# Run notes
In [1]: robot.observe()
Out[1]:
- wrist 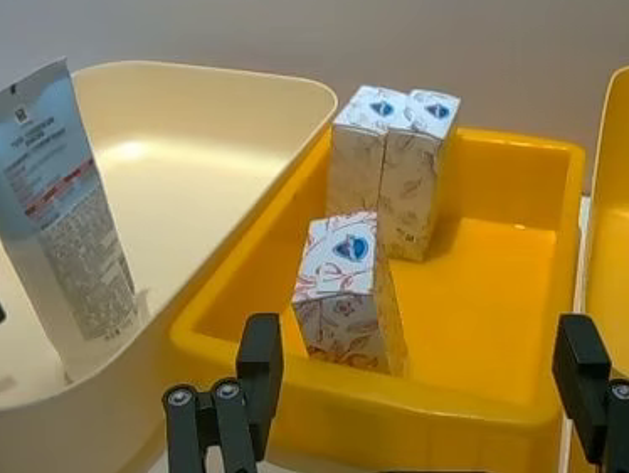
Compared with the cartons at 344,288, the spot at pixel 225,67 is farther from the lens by 31.0 centimeters.
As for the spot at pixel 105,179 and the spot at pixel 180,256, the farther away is the spot at pixel 105,179.
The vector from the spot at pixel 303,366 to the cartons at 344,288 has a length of 4.1 centimeters.
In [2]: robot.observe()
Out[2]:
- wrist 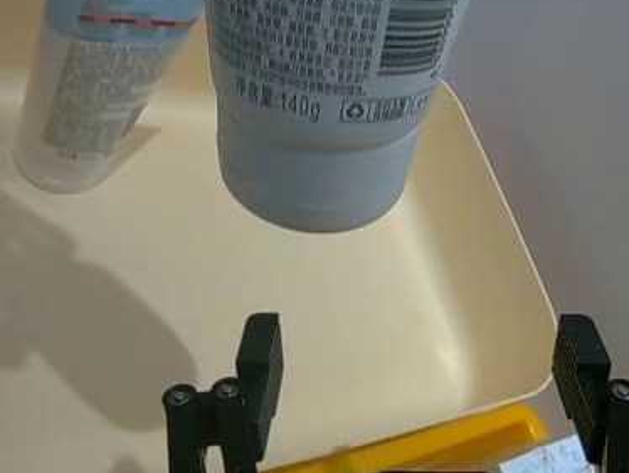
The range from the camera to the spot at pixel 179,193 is 39.8 centimeters.
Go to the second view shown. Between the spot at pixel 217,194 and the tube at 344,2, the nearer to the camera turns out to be the tube at 344,2.
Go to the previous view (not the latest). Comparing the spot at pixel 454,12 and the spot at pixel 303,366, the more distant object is the spot at pixel 454,12.
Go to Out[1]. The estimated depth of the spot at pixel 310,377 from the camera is 28.9 centimeters.
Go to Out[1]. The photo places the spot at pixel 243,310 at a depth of 36.7 centimeters.
